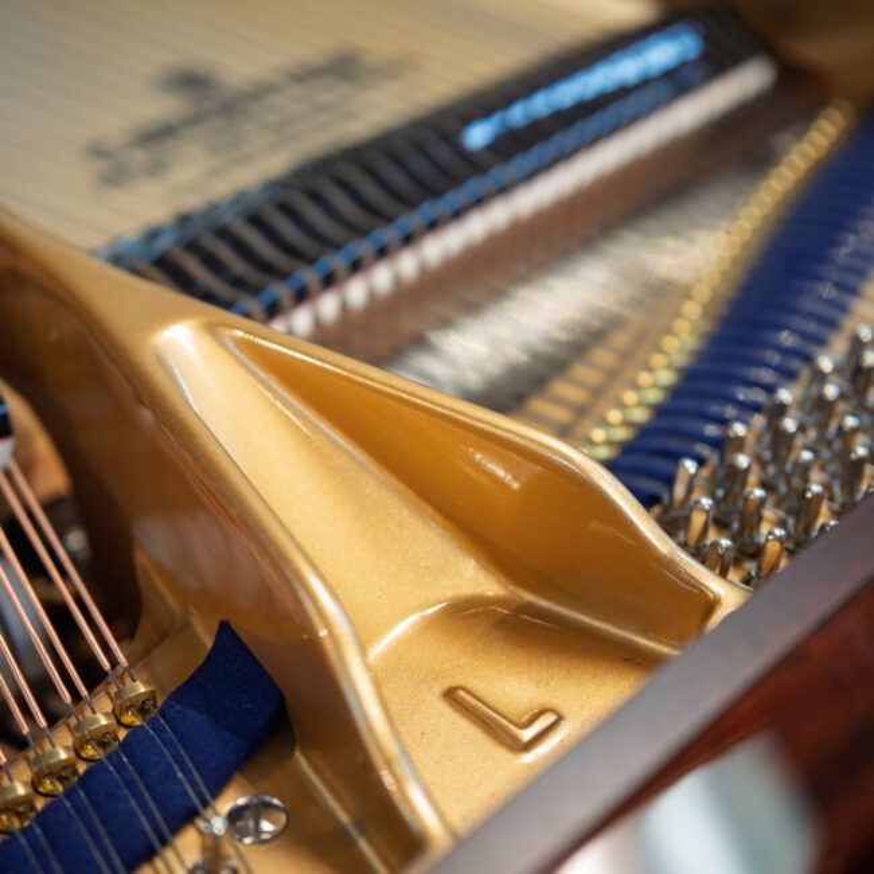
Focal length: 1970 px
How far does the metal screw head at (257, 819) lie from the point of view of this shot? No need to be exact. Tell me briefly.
The metal screw head at (257, 819) sits 61 cm from the camera.
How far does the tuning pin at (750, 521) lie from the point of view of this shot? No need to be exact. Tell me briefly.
The tuning pin at (750, 521) sits 75 cm from the camera.
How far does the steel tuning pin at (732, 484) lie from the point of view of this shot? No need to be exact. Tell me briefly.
The steel tuning pin at (732, 484) sits 76 cm from the camera.
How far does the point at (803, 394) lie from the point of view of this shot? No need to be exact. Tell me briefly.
The point at (803, 394) sits 84 cm from the camera.
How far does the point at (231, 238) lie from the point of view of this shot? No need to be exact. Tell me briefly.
The point at (231, 238) sits 90 cm from the camera.
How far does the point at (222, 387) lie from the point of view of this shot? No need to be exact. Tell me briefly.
The point at (222, 387) sits 69 cm from the camera.
